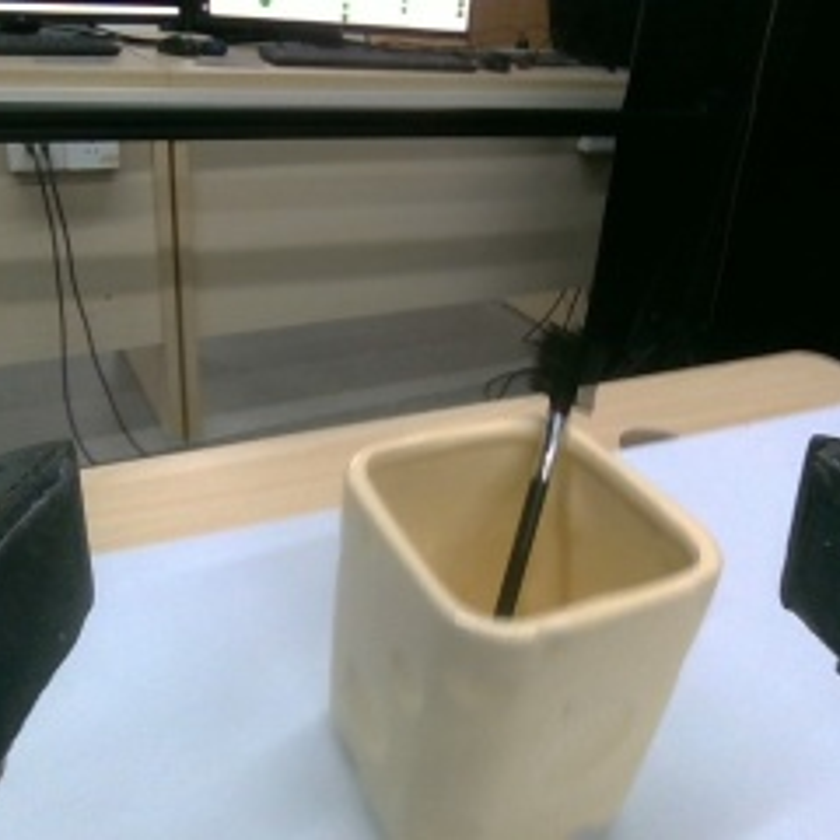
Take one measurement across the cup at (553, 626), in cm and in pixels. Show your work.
True size ≈ 10.2 cm
Opposite edges: (334, 626), (698, 626)
Size in pixels = 698 − 334 = 364 px
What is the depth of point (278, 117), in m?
0.979
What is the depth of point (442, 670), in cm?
17.6
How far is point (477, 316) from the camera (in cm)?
223.2
